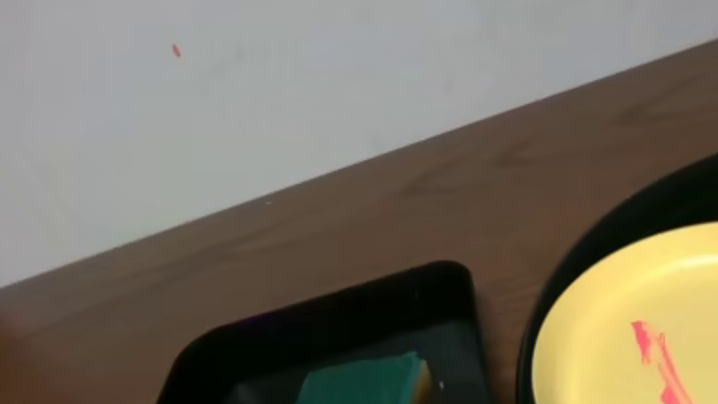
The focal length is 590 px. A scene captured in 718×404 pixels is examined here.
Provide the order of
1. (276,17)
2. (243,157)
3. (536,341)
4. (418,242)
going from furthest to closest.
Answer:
(243,157) → (276,17) → (418,242) → (536,341)

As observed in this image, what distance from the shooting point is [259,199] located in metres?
0.667

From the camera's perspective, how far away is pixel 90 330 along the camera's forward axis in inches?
21.71

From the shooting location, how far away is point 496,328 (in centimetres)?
34.4

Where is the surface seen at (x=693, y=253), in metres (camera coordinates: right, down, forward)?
(0.186, 0.029, 0.308)

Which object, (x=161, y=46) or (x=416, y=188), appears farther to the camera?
(x=161, y=46)

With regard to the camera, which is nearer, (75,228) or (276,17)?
(276,17)

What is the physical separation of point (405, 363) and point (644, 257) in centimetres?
14.7

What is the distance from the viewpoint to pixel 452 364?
330 mm

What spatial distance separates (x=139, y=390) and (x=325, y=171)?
0.969 ft

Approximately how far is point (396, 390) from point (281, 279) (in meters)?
0.220

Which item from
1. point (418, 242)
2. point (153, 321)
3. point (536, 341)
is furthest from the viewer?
point (153, 321)

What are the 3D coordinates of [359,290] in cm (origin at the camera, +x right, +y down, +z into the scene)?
(0.2, 5.4, 36.2)

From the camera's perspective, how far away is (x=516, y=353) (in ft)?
1.049

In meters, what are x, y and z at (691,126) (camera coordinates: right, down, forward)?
(0.269, -0.062, 0.453)

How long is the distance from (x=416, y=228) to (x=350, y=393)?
0.669 ft

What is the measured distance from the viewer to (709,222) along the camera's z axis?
34.0 centimetres

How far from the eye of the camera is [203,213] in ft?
2.238

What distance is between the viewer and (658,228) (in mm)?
349

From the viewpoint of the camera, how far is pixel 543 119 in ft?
1.852

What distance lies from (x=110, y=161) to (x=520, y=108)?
17.04 inches

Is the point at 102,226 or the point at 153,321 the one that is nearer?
the point at 153,321

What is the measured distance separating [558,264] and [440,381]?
11.4 cm
